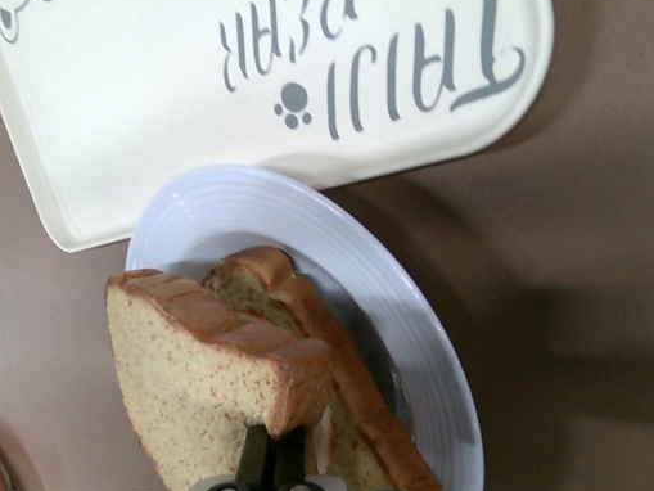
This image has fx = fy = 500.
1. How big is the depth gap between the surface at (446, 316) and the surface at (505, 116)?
About 44 millimeters
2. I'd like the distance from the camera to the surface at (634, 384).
About 166 millimeters
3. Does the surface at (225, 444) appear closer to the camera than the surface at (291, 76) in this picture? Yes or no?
Yes
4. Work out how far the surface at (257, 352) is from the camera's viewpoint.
About 150 millimeters
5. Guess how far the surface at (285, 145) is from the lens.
About 226 millimeters
